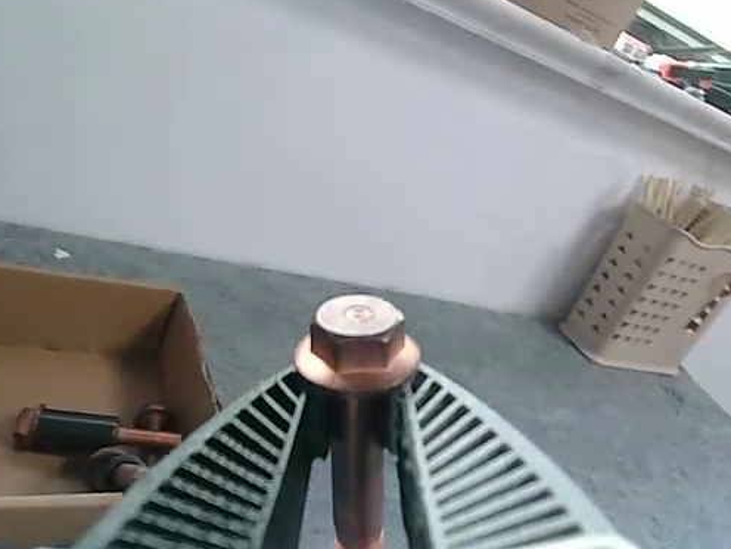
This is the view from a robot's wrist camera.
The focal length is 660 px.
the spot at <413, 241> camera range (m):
0.603
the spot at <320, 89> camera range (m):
0.491
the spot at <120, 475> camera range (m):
0.270
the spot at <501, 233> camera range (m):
0.640
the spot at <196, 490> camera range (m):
0.093
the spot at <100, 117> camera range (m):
0.445
